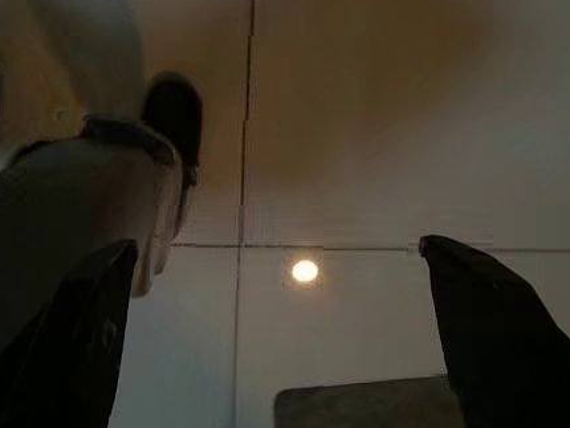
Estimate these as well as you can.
(1) Say which is more distant from the camera: pixel column 301, row 419 or pixel column 52, row 65.
Solution: pixel column 301, row 419
(2) Say which is more distant from the camera: pixel column 314, row 422 or pixel column 249, row 232.
Solution: pixel column 314, row 422
(3) Say which is more distant from the camera: pixel column 263, row 325 or pixel column 456, row 371.
Solution: pixel column 263, row 325
